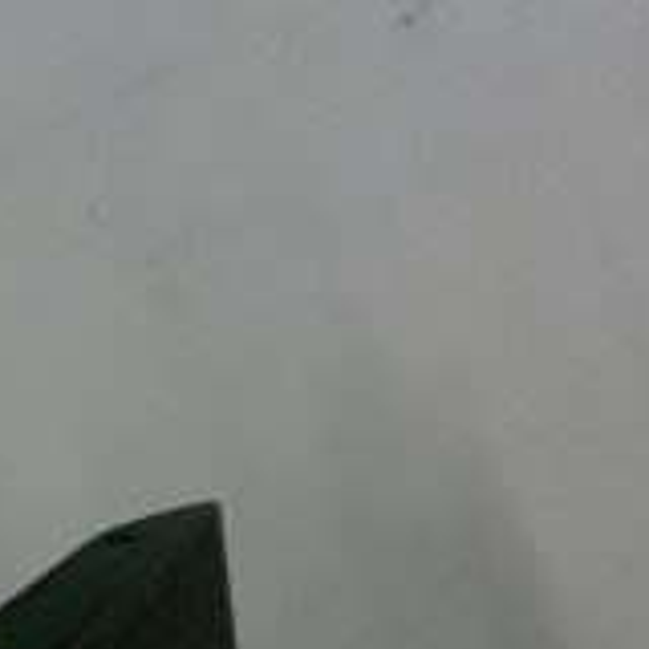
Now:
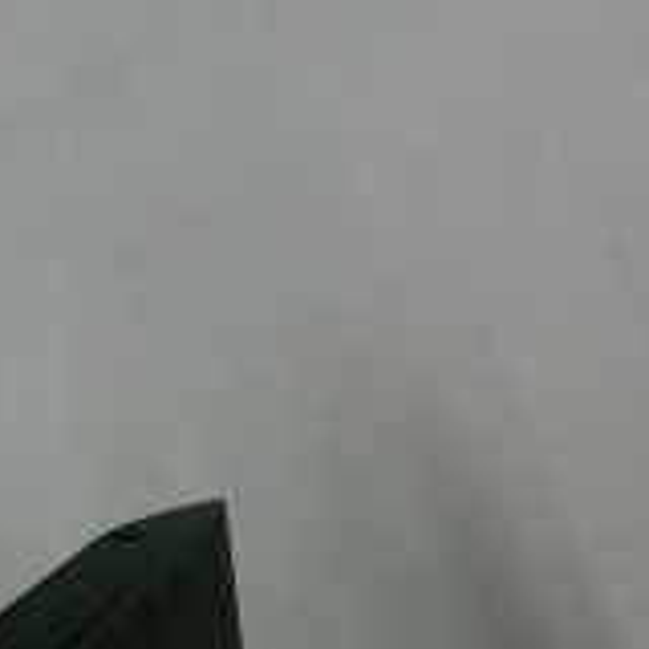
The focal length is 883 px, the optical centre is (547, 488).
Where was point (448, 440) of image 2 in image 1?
[448, 434]
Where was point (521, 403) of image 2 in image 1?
[516, 402]
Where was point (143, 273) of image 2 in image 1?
[170, 273]
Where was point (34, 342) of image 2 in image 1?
[66, 334]
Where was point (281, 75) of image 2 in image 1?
[302, 94]
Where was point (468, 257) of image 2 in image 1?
[471, 268]
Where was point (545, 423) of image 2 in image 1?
[537, 421]
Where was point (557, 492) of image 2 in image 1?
[547, 484]
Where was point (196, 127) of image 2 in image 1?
[222, 140]
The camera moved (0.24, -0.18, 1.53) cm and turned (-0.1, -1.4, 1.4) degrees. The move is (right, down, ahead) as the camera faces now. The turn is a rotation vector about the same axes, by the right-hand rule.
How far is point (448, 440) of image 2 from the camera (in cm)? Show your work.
Same point in image 1: (448, 434)
Lens distortion: small
Corrected for the turn = (448, 434) rotated by (0.1, 1.4, -1.4) degrees = (468, 435)
Disparity in x = 468 - 448 = 20 px
Pixels from centre = 468 - 547 = -79 px
Depth = (focal length · move right - pixels from centre · move ahead) / disparity = (883 · 0.24 - (-79) · 1.53) / 20 = (211.92 - (-120.87)) / 20 = 332.79 / 20 = 16.6 cm
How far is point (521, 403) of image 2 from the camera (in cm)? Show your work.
Same point in image 1: (516, 402)
Lens distortion: small
Corrected for the turn = (516, 402) rotated by (0.1, 1.4, -1.4) degrees = (535, 401)
Disparity in x = 535 - 521 = 14 px
Pixels from centre = 535 - 547 = -12 px
Depth = (focal length · move right - pixels from centre · move ahead) / disparity = (883 · 0.24 - (-12) · 1.53) / 14 = (211.92 - (-18.36)) / 14 = 230.28 / 14 = 16.4 cm
